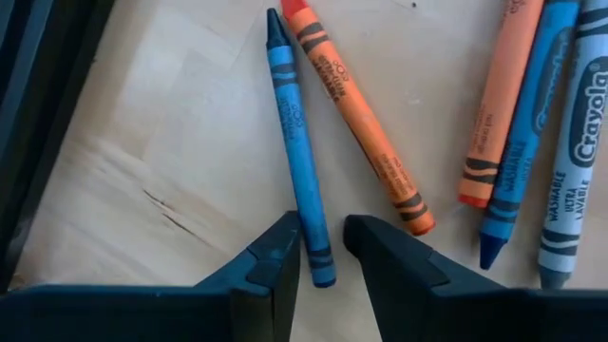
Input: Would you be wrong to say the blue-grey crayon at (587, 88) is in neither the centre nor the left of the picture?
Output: no
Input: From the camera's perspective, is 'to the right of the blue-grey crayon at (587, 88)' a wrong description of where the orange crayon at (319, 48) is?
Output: yes
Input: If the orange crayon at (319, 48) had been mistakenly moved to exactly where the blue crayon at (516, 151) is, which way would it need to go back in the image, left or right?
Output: left
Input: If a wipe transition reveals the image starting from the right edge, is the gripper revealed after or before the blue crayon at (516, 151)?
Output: after
